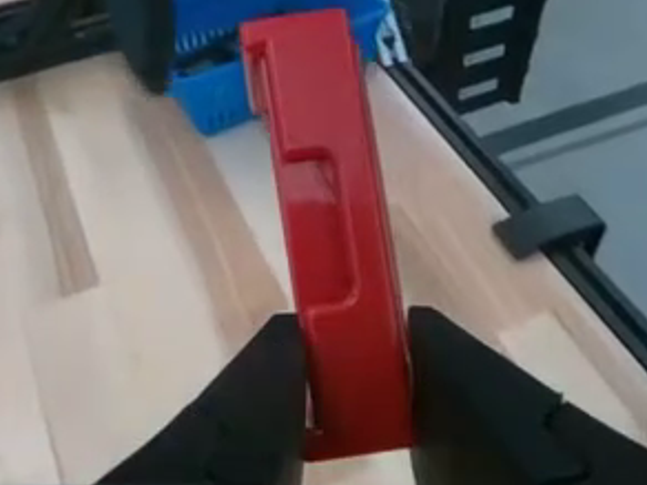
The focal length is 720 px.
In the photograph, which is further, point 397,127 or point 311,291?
point 397,127

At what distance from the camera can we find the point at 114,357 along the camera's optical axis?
366mm

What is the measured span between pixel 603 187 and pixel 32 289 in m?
1.462

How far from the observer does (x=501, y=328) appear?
376 mm

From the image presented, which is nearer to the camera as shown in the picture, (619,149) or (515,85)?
(515,85)

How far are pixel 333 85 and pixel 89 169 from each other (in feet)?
1.275

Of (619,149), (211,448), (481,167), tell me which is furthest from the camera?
(619,149)

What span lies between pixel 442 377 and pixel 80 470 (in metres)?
0.288

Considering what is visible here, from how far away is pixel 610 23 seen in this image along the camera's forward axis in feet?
6.657

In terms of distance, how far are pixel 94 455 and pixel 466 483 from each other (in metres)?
0.294

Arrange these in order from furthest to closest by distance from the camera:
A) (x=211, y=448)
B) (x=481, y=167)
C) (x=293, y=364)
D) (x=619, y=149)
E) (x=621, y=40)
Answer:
(x=621, y=40)
(x=619, y=149)
(x=481, y=167)
(x=293, y=364)
(x=211, y=448)

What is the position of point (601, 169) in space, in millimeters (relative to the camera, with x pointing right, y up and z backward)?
(632, 168, -1655)

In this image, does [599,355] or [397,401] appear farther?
[599,355]

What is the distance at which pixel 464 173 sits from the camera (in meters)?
0.449

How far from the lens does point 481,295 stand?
0.390 m

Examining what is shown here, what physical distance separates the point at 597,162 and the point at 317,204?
66.97 inches

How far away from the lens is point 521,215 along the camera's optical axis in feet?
1.369

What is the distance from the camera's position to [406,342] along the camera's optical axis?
0.321 feet

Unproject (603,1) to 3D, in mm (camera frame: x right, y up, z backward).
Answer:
(819, 709, -2107)

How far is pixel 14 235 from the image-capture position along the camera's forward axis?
1.378 feet

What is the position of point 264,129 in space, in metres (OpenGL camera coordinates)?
(-0.040, 0.076, -0.477)

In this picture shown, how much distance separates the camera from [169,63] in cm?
12.7
